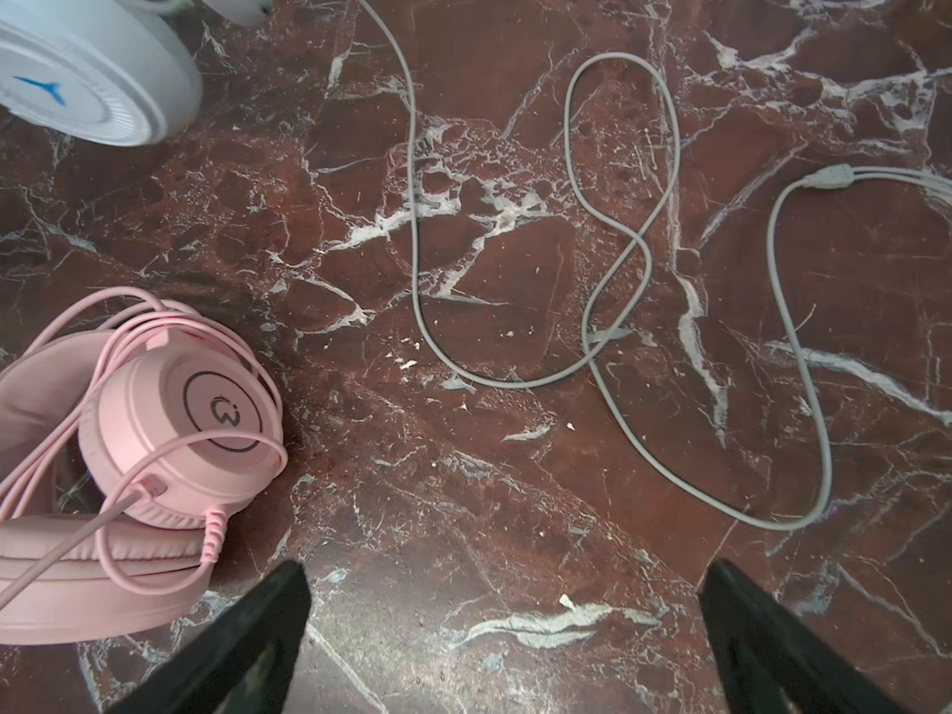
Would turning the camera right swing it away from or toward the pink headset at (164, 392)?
away from
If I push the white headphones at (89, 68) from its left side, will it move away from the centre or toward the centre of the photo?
toward the centre
